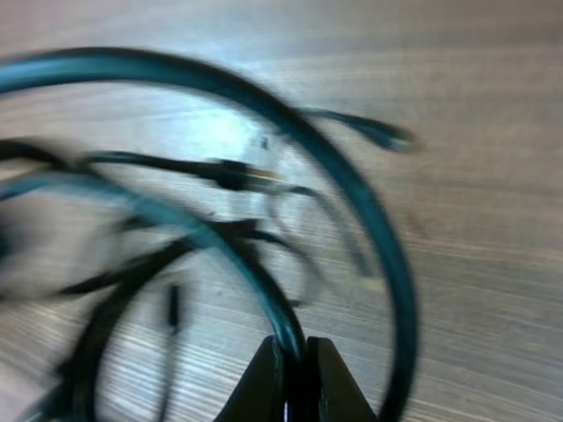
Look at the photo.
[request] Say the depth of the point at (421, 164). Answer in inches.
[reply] 11.9 in.
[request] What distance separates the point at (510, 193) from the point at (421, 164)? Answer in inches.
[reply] 2.6 in.
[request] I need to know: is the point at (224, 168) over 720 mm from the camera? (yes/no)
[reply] No.
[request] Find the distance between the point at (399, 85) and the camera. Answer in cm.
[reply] 30.7 cm.
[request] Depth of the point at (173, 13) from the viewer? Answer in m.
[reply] 0.400 m.
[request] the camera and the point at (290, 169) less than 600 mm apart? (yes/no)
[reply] Yes.
